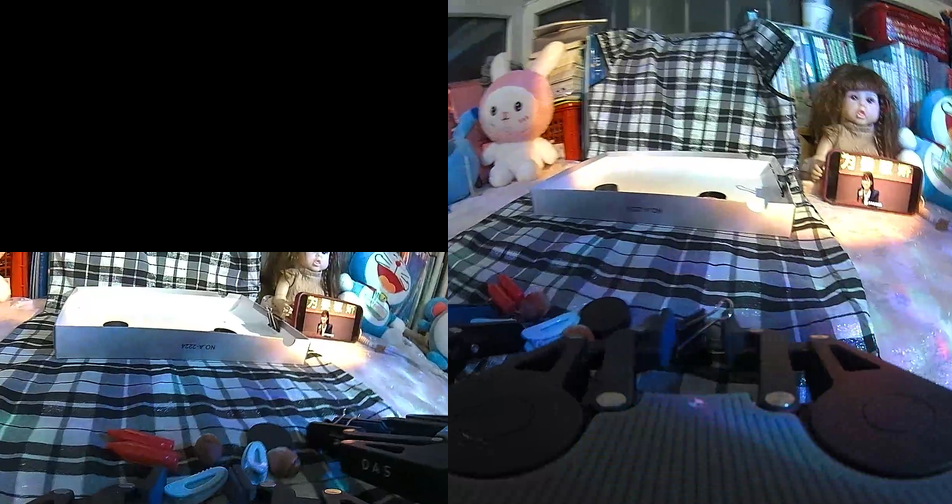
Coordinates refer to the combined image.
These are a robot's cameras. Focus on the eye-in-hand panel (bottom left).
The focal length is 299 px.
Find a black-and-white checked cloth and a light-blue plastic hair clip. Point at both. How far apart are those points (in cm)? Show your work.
Black-and-white checked cloth: pixel (120, 404), depth: about 23.2 cm
Light-blue plastic hair clip: pixel (196, 490), depth: about 15.3 cm
Difference in the image plane: about 7.5 cm
Depth difference = 23.2 - 15.3 = 7.9 cm
Distance = sqrt(difference in the image plane^2 + depth difference^2) = sqrt(7.5^2 + 7.9^2) = 10.9 cm
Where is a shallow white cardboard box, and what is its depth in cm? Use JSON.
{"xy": [176, 345], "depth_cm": 30.8}
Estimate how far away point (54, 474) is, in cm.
16.0
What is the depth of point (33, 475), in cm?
15.5
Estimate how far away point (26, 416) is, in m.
0.199
